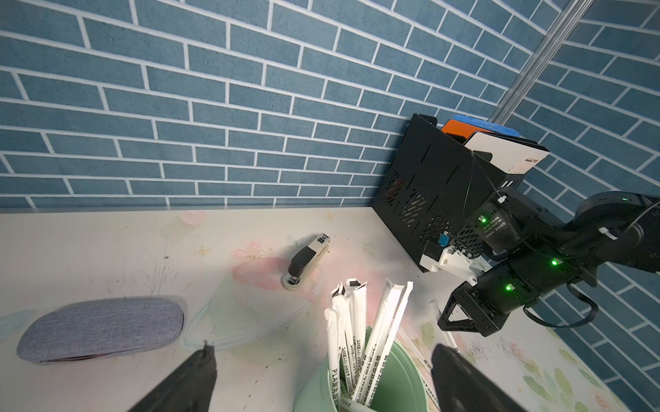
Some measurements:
[request] Would it be wrong to say the gripper is to the left of the mint-green cup at pixel (399, 393) in the wrist camera image?
[reply] no
[request] If the image were mistakenly rotated a full 360 degrees, which side of centre would the grey pouch at pixel (111, 328) land on, right or left?
[reply] left
[request] Between saying the grey pouch at pixel (111, 328) is on the photo's right and saying it is on the photo's left, which is accurate, the first or the second?
[reply] the second
